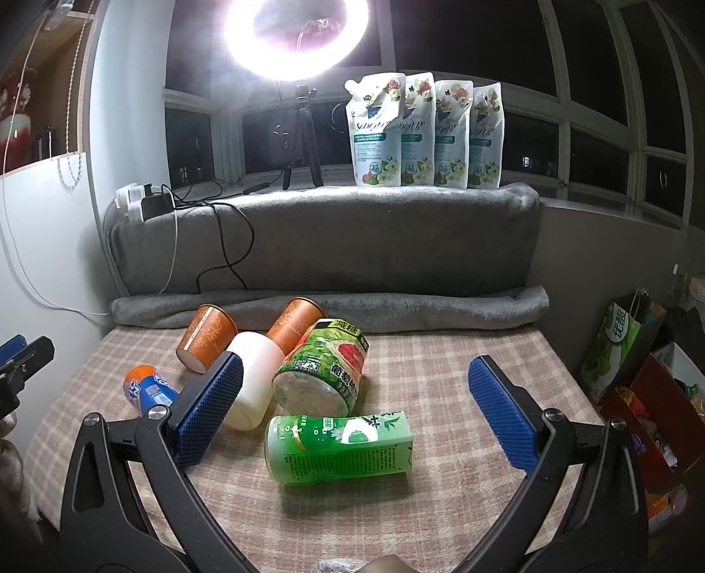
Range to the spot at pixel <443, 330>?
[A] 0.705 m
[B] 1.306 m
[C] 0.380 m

C

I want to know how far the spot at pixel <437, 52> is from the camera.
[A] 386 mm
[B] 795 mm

B

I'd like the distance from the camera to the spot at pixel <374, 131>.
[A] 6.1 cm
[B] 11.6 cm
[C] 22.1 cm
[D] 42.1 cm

D

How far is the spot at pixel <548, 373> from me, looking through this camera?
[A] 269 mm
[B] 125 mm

A

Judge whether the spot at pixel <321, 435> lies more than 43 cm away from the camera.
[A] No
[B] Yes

A

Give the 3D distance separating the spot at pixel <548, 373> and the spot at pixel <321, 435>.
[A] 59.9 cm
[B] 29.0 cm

B

